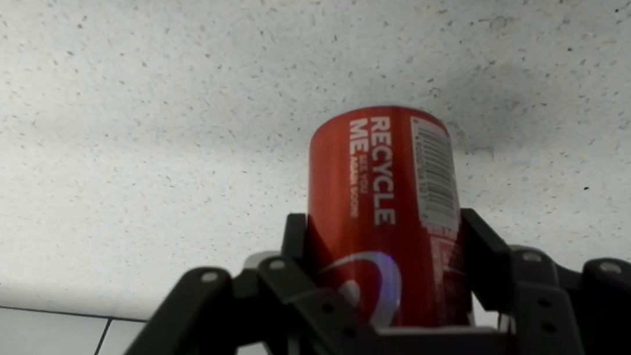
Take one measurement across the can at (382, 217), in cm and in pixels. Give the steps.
Real size ≈ 5.1 cm
Endpoints: (307, 223), (459, 212)
Size in the image = √((459 − 307)² + (223 − 212)²) = 152 px
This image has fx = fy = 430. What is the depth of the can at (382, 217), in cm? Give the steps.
Distance from the camera = focal length × real size ÷ size in the image = 430 × 5.1 ÷ 152 = 14.4 cm
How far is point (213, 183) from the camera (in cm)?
29.5
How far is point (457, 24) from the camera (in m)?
0.187
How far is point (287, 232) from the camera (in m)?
0.146
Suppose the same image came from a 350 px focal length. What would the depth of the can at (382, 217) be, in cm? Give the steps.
Distance from the camera = focal length × real size ÷ size in the image = 350 × 5.1 ÷ 152 = 11.7 cm
